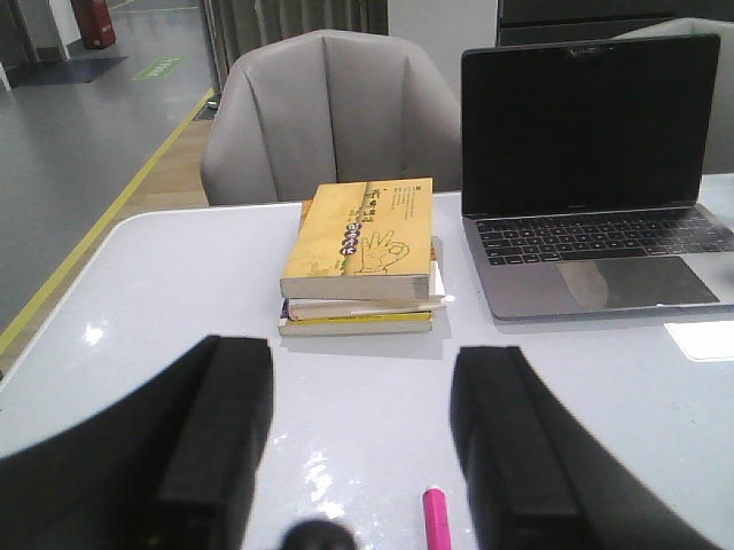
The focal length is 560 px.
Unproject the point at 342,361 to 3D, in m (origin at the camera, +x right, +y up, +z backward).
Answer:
(-0.024, -0.106, -0.532)

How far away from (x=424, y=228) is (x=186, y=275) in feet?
0.968

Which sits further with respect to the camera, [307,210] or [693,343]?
[307,210]

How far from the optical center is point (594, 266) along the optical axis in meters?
0.619

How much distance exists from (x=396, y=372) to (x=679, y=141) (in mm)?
472

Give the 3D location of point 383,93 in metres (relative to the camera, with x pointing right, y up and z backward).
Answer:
(0.029, 0.286, -1.032)

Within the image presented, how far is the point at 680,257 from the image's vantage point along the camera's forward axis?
62.4cm

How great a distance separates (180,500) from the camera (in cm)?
7.4

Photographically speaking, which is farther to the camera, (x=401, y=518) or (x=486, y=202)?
(x=486, y=202)

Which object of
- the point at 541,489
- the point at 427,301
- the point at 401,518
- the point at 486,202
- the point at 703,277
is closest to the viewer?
the point at 541,489

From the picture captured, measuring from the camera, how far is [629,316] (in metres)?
0.558

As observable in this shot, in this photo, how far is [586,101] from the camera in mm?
681

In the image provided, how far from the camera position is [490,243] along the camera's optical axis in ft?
2.216

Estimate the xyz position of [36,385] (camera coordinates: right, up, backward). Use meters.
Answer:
(-0.312, -0.128, -0.533)

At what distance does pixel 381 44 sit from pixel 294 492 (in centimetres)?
84.4

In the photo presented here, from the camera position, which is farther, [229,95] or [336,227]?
[229,95]

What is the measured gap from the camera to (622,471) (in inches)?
3.01

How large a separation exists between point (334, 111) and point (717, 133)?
0.660 m

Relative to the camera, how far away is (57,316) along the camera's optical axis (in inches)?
24.58

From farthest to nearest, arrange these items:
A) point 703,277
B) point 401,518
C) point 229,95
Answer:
1. point 229,95
2. point 703,277
3. point 401,518

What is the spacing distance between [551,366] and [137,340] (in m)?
0.408

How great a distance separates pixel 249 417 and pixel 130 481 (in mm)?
23

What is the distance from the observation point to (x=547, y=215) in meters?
0.722
